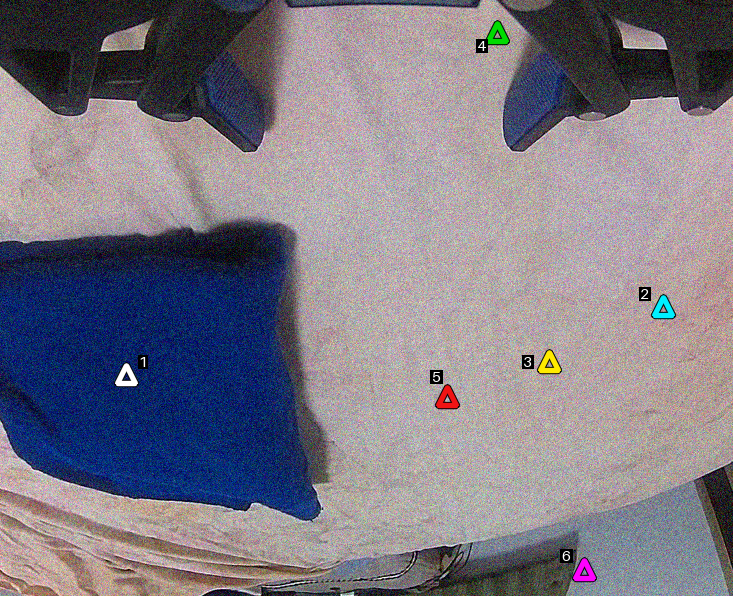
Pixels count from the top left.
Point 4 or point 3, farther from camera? point 3
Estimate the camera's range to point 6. 119.2 cm
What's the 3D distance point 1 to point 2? 29.7 cm
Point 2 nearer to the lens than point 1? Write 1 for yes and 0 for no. 0
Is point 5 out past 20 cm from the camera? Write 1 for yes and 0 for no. 1
